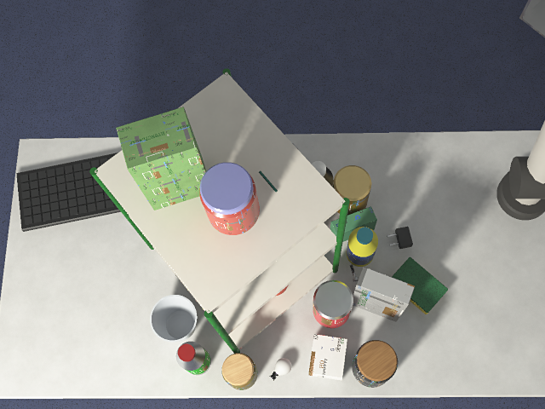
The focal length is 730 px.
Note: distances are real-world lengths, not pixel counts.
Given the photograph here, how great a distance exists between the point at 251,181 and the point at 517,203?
0.720 m

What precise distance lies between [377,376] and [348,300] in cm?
14.5

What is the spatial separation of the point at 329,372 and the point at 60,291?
1.857ft

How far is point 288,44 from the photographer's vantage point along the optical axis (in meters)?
2.560

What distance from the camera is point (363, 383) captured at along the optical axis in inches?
53.88

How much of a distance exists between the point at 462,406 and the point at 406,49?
120.4 centimetres

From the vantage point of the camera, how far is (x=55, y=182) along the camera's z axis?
153.6cm

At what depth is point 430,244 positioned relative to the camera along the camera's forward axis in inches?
58.01

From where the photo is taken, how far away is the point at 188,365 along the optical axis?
1.302 metres

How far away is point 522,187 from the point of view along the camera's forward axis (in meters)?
1.361

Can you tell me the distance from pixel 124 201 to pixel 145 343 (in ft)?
1.517

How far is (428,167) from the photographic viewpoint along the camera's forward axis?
1.526 m

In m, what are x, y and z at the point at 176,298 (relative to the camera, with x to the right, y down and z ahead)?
(-0.183, 0.180, 1.393)

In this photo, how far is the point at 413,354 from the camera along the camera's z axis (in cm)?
140.6

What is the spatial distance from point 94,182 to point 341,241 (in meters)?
0.581

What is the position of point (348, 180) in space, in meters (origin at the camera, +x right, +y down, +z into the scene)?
(0.148, -0.047, 1.409)

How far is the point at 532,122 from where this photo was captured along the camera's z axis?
242.5 centimetres

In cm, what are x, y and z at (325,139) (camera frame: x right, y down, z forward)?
(11.4, -13.9, 155.7)
